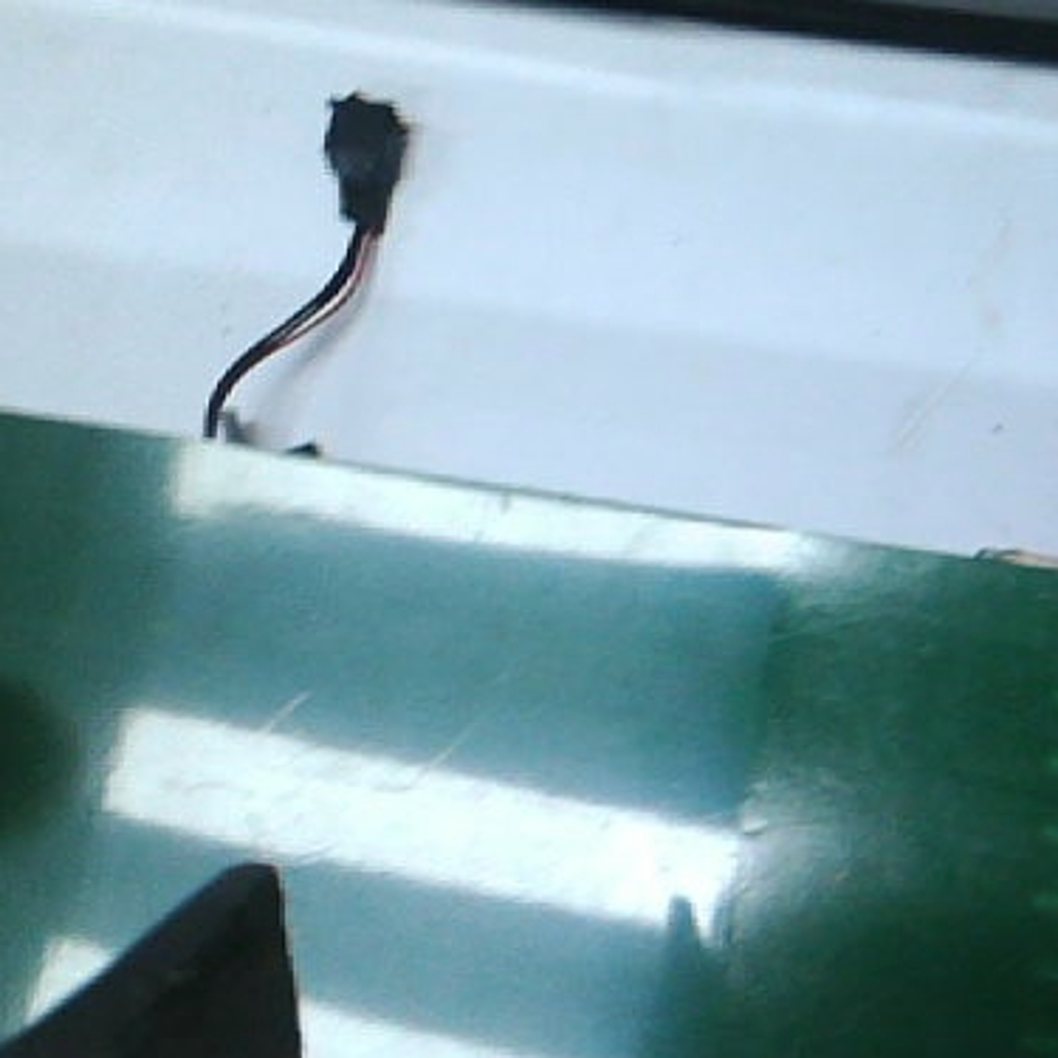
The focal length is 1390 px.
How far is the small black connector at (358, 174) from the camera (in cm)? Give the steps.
Actual size ≈ 3.5 cm
Endpoints: (349, 219), (373, 103)
Size in the image = sqrt((373 - 349)^2 + (219 - 103)^2) = 118 px
Depth = focal length * actual size / size in the image = 1390 * 3.5 / 118 = 41.2 cm
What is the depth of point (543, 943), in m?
0.299
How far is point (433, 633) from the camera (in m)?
0.316
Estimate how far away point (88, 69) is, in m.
0.442
